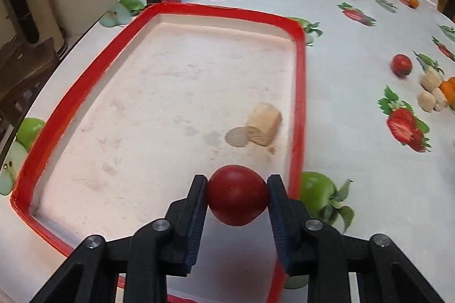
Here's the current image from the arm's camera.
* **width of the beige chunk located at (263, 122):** 2.4 cm
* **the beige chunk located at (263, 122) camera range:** 17.2 cm
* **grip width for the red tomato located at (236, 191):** 3.0 cm
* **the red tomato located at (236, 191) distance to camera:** 10.4 cm
